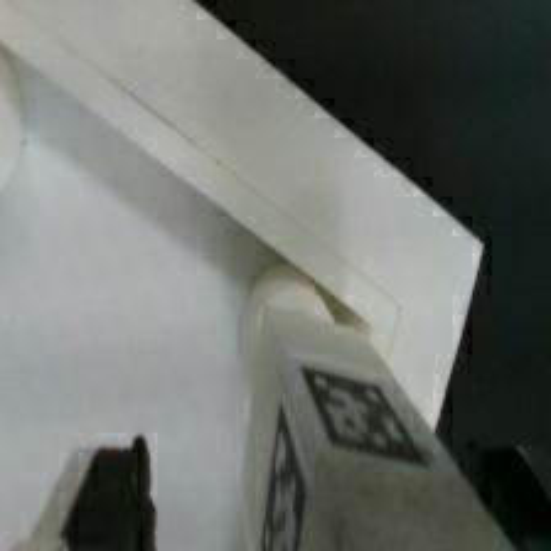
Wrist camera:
1. From the viewpoint of this shot, is the leg at (345,431) under 4 cm away?
no
2. The point at (175,232) — depth, in cm?
14.0 cm
3. Which is farther from the spot the photo was taken from, the point at (284,284) or the point at (306,384)?
the point at (284,284)
4. Check: the point at (313,121) nearer than 20 cm to camera?
yes
5. Work out which of the point at (525,107) and the point at (271,175) is closer to the camera.
the point at (271,175)
6. What is the direct line distance between the point at (525,107) and the point at (188,229), in cm?
12.9 cm
